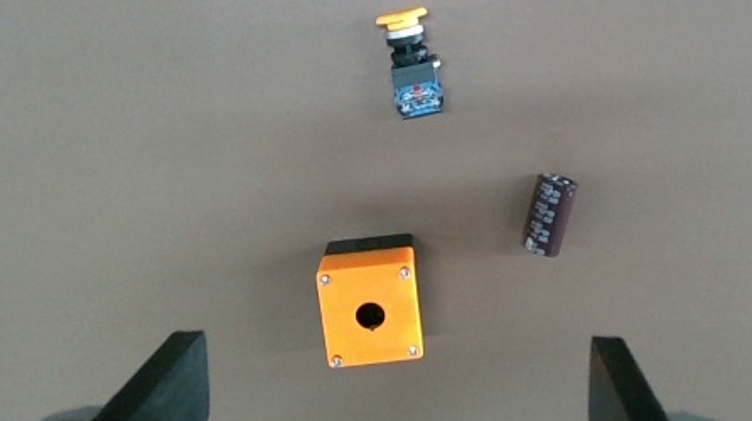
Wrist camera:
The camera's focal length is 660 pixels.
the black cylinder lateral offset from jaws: right 3.7 in
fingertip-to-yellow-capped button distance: 13.3 in
